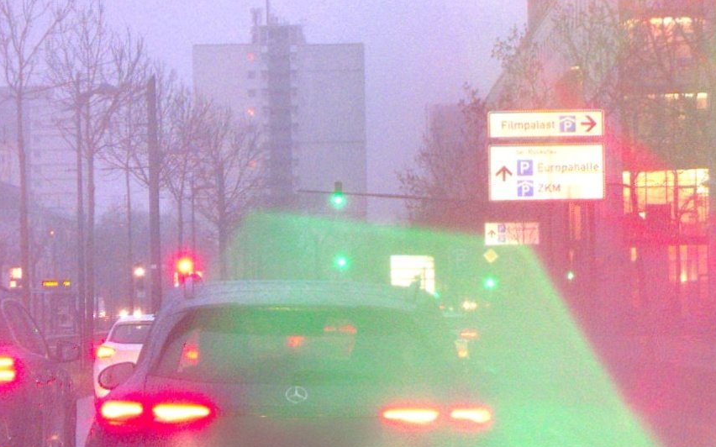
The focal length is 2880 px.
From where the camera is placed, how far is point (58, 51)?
181ft

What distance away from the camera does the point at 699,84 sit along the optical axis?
49.0m

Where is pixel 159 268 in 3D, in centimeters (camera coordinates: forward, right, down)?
(1158, -80, 18)

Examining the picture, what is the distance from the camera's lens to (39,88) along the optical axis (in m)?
54.8

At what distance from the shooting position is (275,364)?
453 inches

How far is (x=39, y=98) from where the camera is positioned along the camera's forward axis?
54822 millimetres

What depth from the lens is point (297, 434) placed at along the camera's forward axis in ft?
37.8

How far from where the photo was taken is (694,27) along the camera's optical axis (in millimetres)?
48900

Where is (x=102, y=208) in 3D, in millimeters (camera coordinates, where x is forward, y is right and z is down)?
(11488, -1021, -59)

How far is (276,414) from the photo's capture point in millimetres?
11526

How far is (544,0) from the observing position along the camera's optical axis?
49074 mm
